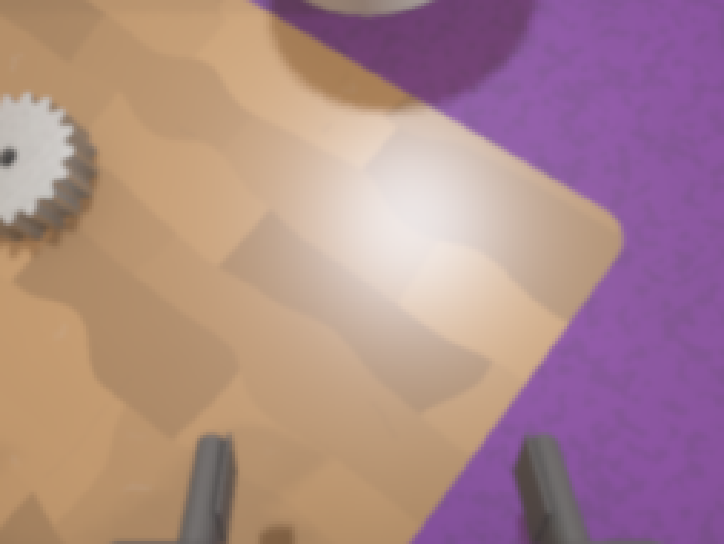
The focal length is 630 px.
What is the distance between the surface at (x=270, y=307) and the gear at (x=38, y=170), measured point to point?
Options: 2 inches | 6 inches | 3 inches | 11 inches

3 inches

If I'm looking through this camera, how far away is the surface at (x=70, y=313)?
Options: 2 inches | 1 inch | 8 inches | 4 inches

8 inches

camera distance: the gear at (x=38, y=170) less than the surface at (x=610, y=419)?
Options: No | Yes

No

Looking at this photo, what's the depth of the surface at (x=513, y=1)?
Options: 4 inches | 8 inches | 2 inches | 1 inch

8 inches

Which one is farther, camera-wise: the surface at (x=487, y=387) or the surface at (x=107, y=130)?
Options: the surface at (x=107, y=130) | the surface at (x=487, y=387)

the surface at (x=107, y=130)

